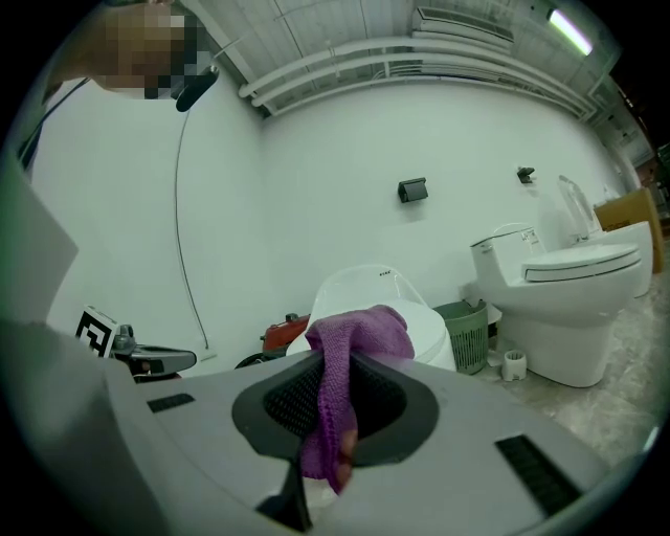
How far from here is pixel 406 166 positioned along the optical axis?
989 millimetres

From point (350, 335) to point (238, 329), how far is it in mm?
902

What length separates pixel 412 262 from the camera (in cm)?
93.6

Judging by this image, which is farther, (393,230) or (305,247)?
(305,247)

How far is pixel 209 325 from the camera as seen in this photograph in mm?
601

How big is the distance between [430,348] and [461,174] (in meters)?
1.323

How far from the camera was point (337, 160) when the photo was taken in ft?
3.690

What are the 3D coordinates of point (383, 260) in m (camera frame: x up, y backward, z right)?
(0.060, -0.983, 0.296)

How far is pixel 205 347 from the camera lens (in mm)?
543

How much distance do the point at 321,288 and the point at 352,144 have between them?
1205mm

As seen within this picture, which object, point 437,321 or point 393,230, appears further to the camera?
point 393,230

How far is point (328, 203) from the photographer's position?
1.109 metres

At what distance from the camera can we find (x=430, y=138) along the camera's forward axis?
953 millimetres

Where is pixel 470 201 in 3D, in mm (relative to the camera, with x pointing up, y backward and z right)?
(475, -861, 931)

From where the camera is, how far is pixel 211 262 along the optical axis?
0.700 meters

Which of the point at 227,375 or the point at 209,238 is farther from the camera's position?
the point at 209,238

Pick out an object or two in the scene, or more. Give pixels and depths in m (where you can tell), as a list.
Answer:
- green bin (466, 334): 0.548 m
- purple cloth (351, 340)
- toilet (372, 288): 0.657 m

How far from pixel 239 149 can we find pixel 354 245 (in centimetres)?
127.3
